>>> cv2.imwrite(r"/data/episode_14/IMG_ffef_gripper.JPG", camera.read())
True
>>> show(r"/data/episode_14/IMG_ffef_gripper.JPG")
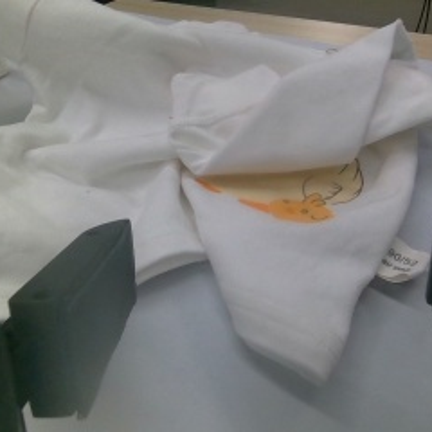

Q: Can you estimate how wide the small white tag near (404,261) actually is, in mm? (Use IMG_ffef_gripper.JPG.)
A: about 17 millimeters
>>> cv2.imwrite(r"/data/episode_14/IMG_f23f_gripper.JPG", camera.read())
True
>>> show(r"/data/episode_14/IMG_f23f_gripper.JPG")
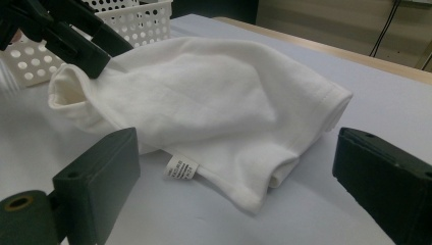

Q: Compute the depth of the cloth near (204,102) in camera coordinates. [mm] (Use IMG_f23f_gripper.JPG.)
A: about 183 millimeters
